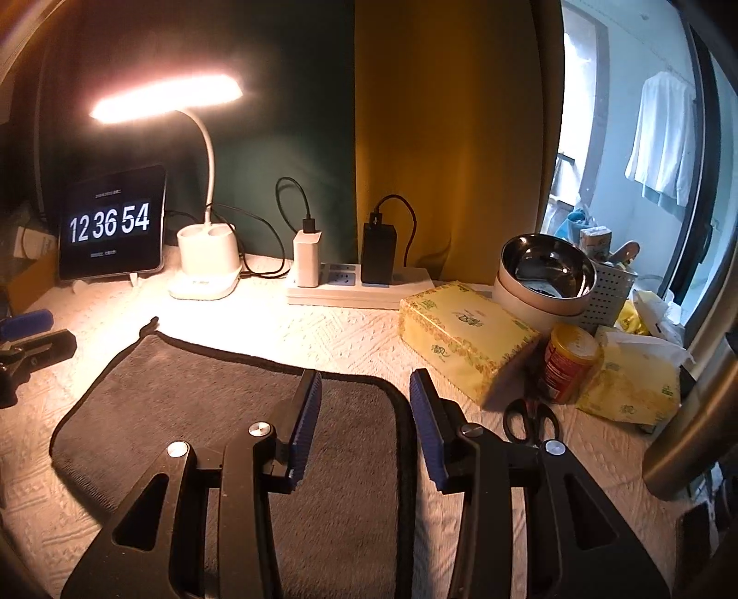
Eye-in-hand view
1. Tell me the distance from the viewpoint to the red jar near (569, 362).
8.2 in
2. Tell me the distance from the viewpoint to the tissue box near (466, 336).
9.3 in
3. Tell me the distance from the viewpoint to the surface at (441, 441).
2.9 in
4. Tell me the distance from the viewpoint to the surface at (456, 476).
2.5 in
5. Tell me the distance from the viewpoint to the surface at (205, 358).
9.5 in
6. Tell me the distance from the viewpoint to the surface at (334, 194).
14.3 in
